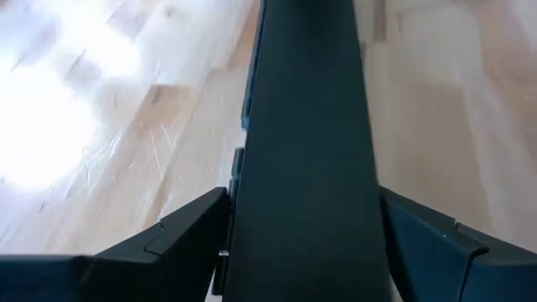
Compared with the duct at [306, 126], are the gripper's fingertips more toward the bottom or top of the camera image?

Bottom.

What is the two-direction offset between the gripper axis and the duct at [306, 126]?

Right by 4 mm / up by 29 mm.

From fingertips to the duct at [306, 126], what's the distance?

30 mm.

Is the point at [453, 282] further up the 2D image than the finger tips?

No.

